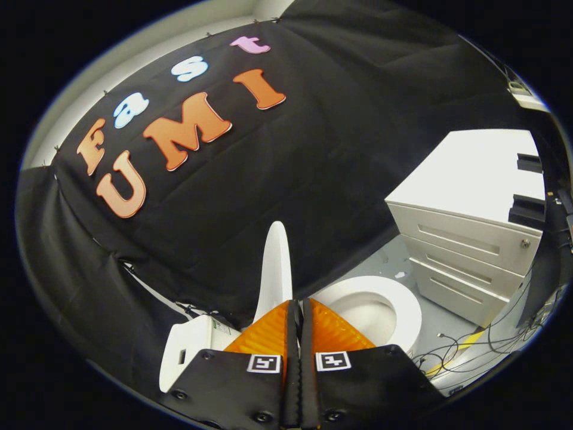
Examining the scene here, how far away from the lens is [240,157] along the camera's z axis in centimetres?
93.2

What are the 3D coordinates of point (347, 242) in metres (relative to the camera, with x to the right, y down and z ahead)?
(0.403, 0.211, 1.248)

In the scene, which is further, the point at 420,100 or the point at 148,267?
the point at 148,267

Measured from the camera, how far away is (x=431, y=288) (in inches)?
21.73

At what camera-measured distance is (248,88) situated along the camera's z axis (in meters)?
0.831

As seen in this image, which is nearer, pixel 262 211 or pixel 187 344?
pixel 187 344

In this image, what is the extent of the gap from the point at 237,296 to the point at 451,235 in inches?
51.50

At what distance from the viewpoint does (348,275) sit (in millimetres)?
1269

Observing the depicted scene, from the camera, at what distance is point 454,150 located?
45.9 centimetres

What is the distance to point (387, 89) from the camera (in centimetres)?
80.3

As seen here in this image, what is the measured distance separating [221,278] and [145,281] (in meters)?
0.555

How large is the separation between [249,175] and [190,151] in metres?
0.351

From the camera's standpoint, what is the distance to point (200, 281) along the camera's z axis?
1.122m

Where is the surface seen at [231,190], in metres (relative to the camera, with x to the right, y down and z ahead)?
(-0.285, -0.144, 0.976)

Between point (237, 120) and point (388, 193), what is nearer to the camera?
point (237, 120)

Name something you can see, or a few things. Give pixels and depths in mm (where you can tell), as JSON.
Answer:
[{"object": "white toilet lid", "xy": [275, 269]}, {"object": "white drawer cabinet", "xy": [466, 257]}, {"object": "white tank", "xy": [191, 350], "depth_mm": 355}]

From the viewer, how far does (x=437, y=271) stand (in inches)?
17.81

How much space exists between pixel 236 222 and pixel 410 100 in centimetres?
129.4
